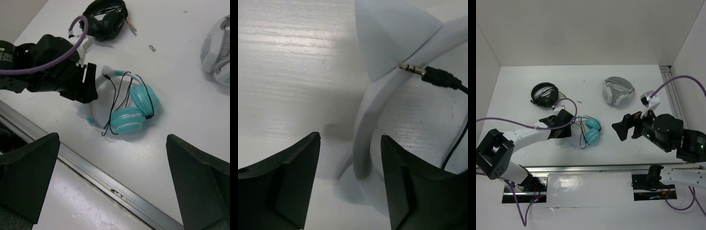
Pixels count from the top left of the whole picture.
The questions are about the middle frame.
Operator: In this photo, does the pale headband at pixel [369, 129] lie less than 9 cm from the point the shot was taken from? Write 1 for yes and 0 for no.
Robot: 0
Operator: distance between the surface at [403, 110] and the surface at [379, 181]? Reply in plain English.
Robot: Straight-line distance, the surface at [403, 110] to the surface at [379, 181]: 7.3 cm.
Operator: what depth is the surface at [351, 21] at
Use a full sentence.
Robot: The z-distance from the camera to the surface at [351, 21] is 14.0 cm.
